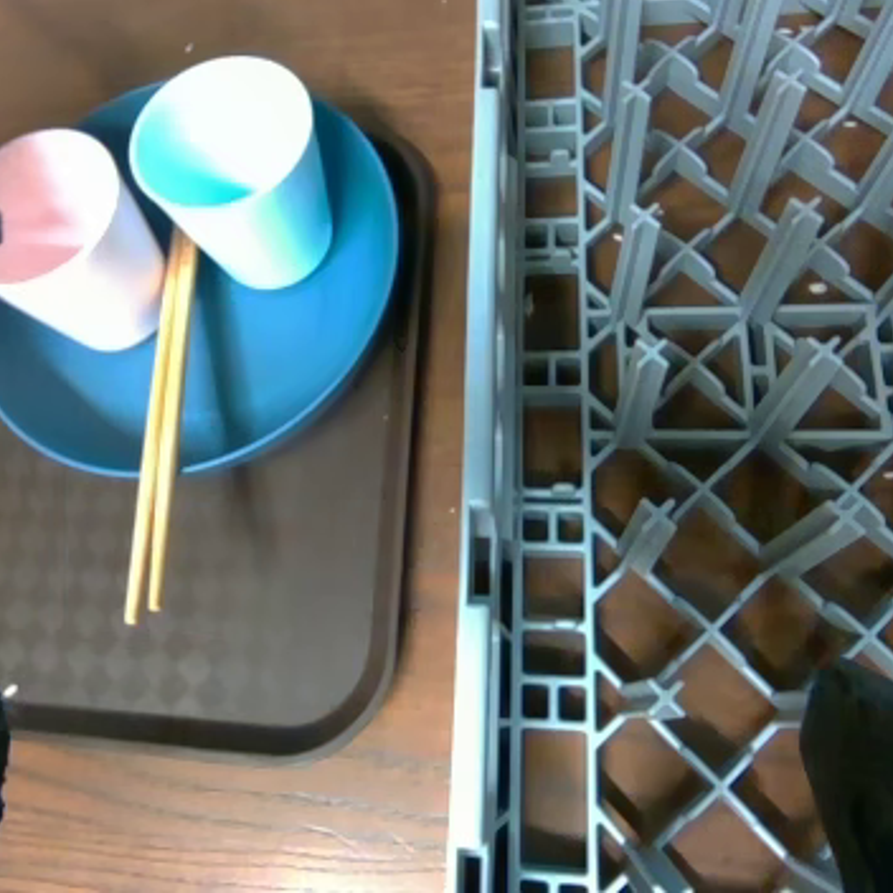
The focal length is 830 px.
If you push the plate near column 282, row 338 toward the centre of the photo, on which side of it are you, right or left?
left
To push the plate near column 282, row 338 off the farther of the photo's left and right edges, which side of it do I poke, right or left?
left
